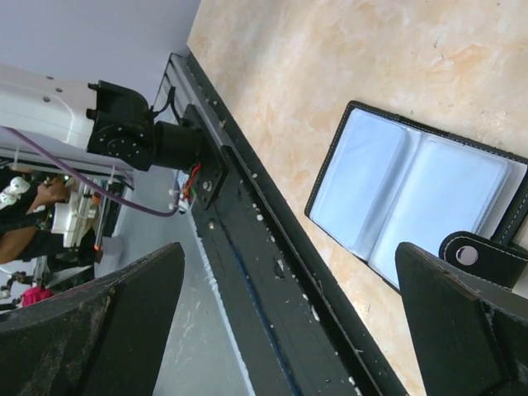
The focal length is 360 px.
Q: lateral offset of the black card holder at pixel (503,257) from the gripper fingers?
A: 100 mm right.
